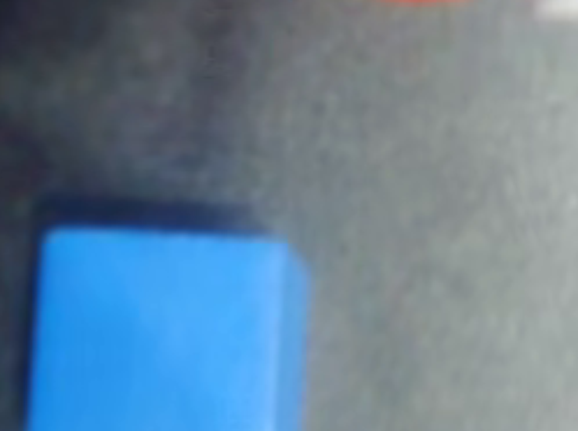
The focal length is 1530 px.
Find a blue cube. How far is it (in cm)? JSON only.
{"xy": [165, 358], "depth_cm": 19.5}
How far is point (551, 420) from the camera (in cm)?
22.3
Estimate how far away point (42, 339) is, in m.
0.195
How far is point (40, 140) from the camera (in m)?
0.234
